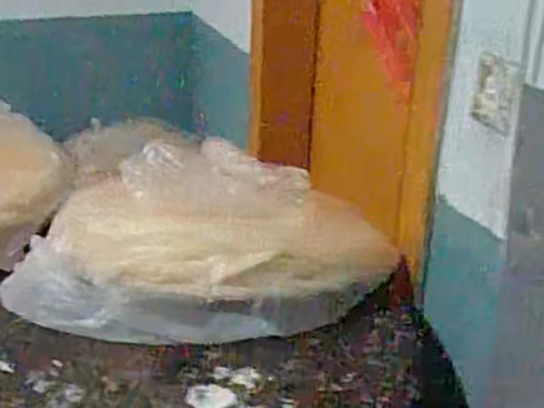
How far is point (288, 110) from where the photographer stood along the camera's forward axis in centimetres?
113.8

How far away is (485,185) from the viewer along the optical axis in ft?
3.36

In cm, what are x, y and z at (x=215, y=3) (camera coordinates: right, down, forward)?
(-7.9, -27.8, 102.4)

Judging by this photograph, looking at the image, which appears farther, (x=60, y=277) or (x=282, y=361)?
(x=60, y=277)

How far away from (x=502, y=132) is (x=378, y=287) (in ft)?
0.90

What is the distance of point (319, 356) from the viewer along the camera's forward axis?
1.02m

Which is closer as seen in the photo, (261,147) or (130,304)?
(130,304)

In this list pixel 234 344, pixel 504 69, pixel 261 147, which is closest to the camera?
pixel 504 69

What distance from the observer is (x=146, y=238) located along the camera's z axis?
1.11 metres

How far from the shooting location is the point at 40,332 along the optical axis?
1.06 meters

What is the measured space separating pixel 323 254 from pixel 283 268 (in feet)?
0.21

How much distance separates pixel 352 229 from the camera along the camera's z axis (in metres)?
1.14

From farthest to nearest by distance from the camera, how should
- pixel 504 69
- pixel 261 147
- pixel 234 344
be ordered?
pixel 261 147 → pixel 234 344 → pixel 504 69

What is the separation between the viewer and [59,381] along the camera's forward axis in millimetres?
966

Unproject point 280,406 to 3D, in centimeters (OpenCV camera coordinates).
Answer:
(1.1, 26.1, 93.6)

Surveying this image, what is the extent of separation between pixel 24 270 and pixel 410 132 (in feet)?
2.13

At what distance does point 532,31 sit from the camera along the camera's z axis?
899mm

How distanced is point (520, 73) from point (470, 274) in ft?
0.92

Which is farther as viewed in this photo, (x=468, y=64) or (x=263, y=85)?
(x=263, y=85)

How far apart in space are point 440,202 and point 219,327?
1.208 feet

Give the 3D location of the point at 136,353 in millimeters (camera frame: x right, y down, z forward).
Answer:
(-193, 214, 1023)

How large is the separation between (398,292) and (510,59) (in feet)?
1.15

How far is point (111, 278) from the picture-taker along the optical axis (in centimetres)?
109.0
